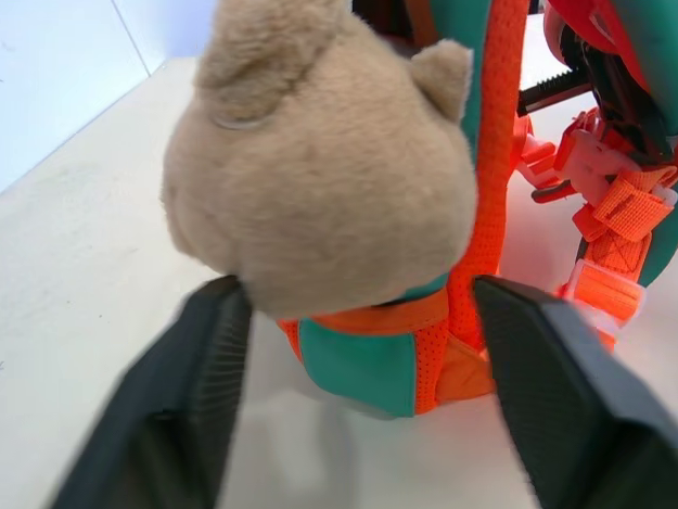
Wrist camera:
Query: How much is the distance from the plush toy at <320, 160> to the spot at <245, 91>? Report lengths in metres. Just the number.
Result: 0.022
